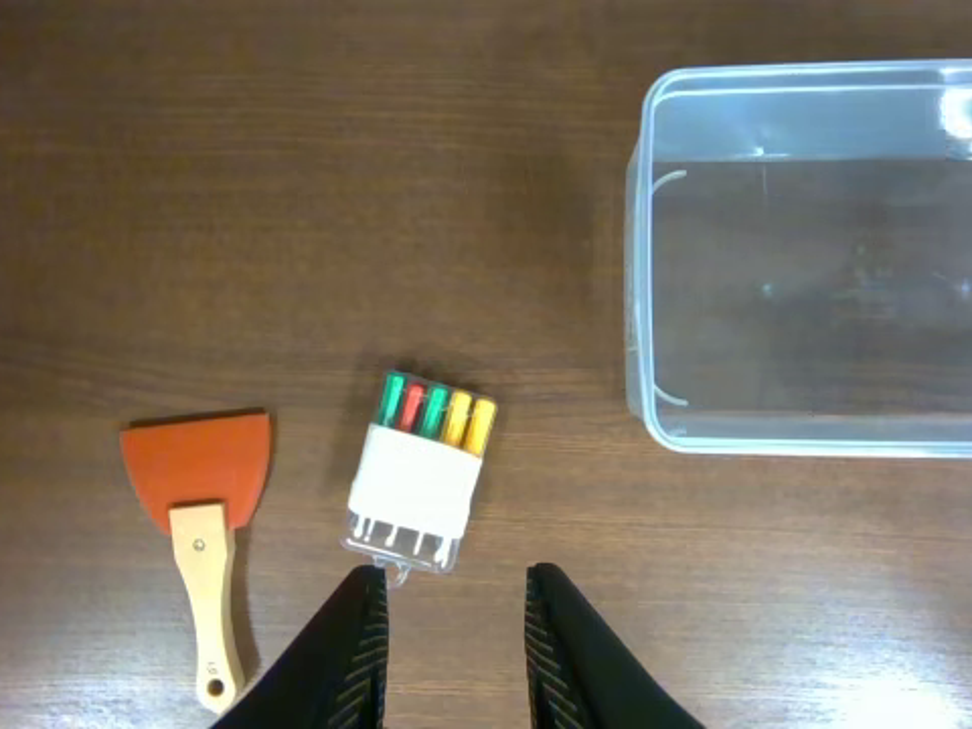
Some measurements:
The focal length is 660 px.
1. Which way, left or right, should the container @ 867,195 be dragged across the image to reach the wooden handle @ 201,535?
left
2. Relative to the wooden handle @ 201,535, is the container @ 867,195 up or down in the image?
up
